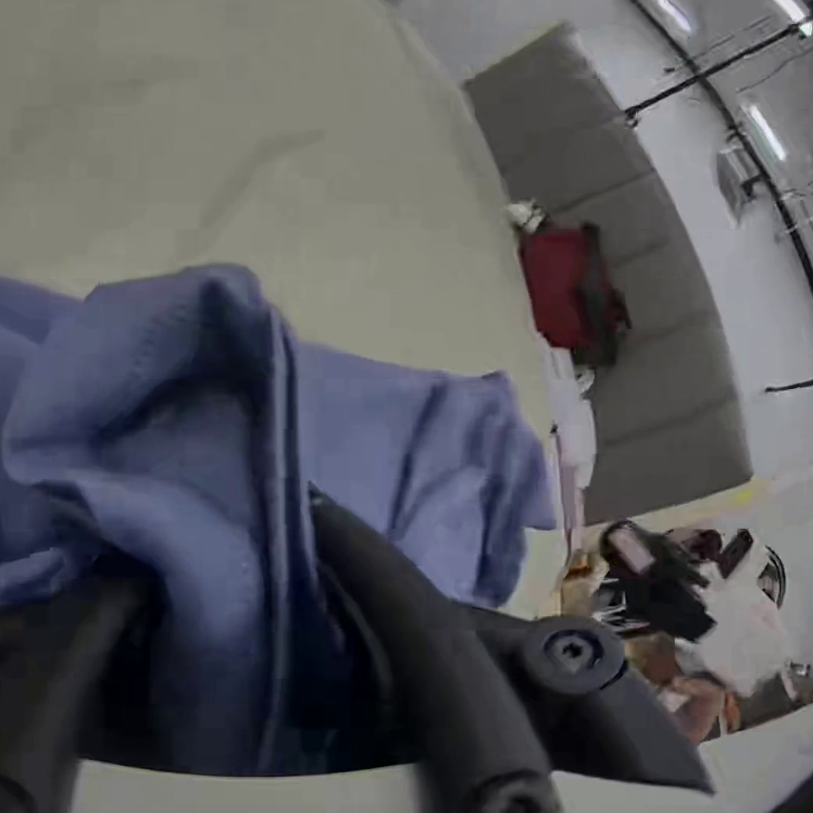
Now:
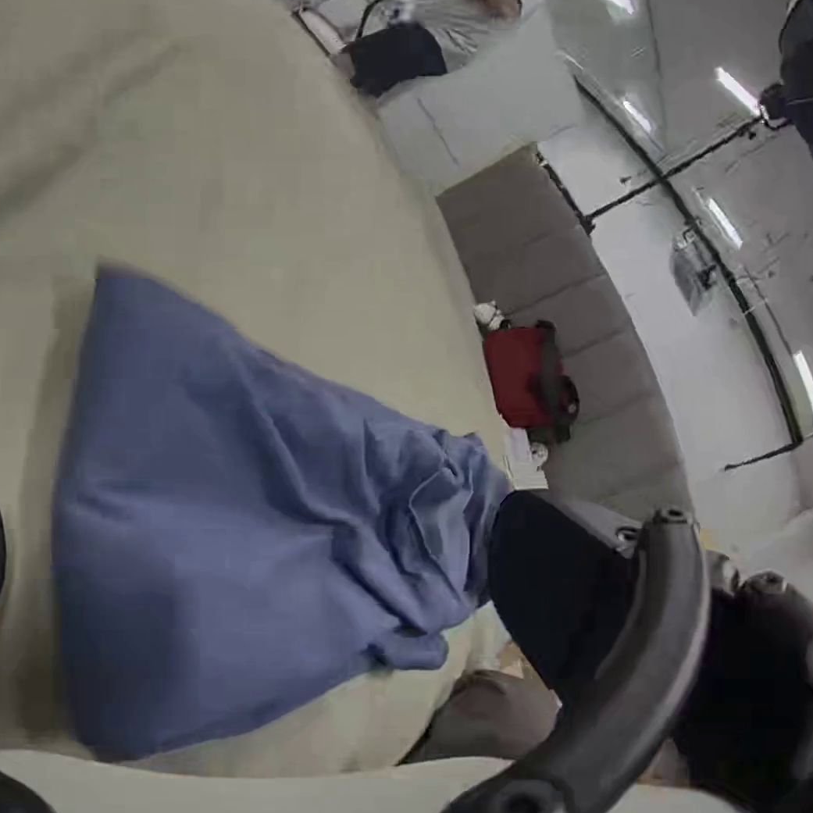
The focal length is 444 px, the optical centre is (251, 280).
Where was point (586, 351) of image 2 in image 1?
[635, 260]
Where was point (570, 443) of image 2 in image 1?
[618, 367]
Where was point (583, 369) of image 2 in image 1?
[632, 282]
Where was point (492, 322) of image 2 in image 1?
[529, 223]
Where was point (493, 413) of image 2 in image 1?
[531, 335]
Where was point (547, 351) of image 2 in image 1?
[593, 260]
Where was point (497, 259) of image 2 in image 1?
[534, 153]
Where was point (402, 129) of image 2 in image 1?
[426, 18]
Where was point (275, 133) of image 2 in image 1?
[229, 0]
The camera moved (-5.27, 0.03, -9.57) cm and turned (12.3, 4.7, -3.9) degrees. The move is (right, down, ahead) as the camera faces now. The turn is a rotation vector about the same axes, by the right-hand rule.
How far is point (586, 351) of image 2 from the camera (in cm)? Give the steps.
Same point in image 1: (635, 260)
Lens distortion: too large to triangulate
Depth by eye ~ 78.8 cm
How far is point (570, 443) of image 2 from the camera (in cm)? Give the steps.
Same point in image 1: (618, 367)
Lens distortion: too large to triangulate
Depth by eye ~ 73.2 cm
